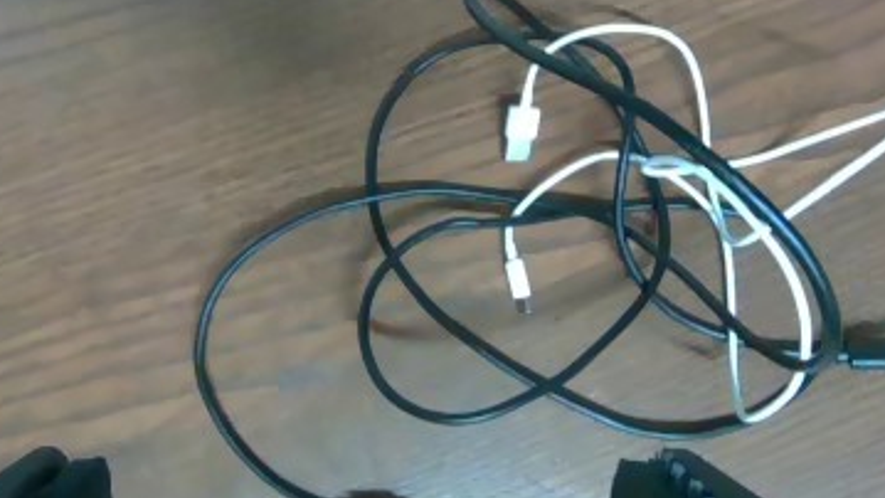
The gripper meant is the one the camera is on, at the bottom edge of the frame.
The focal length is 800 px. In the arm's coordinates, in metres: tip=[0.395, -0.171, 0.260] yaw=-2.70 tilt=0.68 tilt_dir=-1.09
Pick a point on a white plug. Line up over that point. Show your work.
White plug: at (523, 114)
Where the gripper would land: (376, 420)
Offset right in the picture ≈ 0.067 m
Offset up in the picture ≈ 0.137 m
Picture right, in the arm's axes = (cos(yaw), sin(yaw)) = (cos(-2.70), sin(-2.70)) = (-0.904, -0.427)
Picture up, in the arm's axes = (-sin(yaw), cos(yaw)) = (0.427, -0.904)
Move = offset right × picture right + offset up × picture up = 0.067 × (-0.904, -0.427) + 0.137 × (0.427, -0.904) = (-0.002, -0.152) m
New position = tip + move = (0.395, -0.171) + (-0.002, -0.152) = (0.393, -0.323) m
Length of the move = √((-0.002)² + (-0.152)²) = 0.152 m
Lined up already (within 0.02 m)? 0.152 ≥ 0.02, so no
